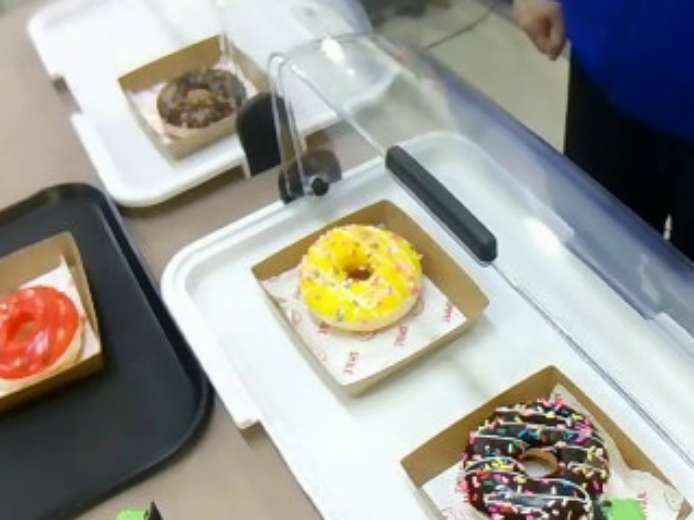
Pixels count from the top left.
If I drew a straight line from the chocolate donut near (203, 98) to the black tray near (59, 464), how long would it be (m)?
~0.401m
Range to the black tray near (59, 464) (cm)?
~55.2cm
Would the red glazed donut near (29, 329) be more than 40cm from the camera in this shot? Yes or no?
yes
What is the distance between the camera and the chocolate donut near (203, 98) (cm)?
~79.1cm
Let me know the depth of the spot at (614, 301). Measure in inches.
~15.4in
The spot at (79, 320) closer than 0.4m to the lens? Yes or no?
no
